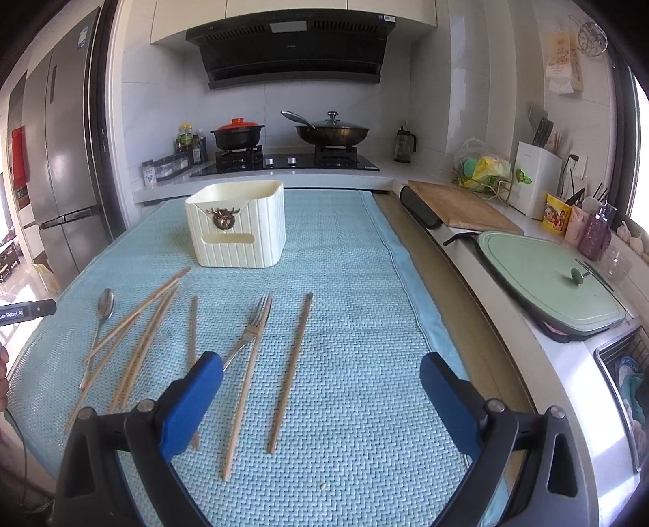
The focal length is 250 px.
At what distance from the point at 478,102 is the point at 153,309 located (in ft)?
3.949

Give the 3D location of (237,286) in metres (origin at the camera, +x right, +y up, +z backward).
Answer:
(-0.133, -0.009, -0.385)

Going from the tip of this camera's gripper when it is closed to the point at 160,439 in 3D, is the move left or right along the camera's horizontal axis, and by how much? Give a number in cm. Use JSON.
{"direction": "left", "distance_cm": 5.2}

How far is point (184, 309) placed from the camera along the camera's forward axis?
1.088 feet

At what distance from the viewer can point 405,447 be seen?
186mm

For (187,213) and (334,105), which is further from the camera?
(334,105)

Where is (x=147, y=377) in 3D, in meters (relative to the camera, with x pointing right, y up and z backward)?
(-0.211, -0.118, -0.232)

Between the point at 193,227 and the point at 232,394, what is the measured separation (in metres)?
0.288

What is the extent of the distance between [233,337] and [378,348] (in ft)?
0.601

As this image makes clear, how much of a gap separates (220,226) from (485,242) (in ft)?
1.484

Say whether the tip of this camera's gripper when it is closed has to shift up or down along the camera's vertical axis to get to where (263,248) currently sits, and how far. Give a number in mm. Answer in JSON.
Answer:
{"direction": "up", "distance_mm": 90}

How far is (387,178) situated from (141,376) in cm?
85.1

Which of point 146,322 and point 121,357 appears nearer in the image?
point 121,357

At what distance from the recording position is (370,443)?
0.635ft

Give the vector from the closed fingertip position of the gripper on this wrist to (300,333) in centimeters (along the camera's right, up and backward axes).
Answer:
(-2.6, -2.9, -17.9)

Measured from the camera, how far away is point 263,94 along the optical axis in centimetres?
104.2

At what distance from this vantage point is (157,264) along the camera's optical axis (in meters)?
0.439

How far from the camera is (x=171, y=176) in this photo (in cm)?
89.5

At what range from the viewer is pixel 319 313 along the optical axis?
13.46 inches

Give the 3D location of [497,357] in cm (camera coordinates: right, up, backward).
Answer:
(24.2, -10.5, -26.7)

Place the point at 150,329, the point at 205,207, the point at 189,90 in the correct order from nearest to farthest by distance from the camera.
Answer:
the point at 150,329
the point at 205,207
the point at 189,90

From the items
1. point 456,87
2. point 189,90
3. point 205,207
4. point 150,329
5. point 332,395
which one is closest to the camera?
point 332,395

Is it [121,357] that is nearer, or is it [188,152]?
[121,357]

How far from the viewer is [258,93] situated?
103.6 centimetres

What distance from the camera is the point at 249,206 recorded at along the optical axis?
0.358 meters

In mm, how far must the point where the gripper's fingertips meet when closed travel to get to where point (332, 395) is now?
137

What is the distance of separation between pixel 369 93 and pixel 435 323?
4.219ft
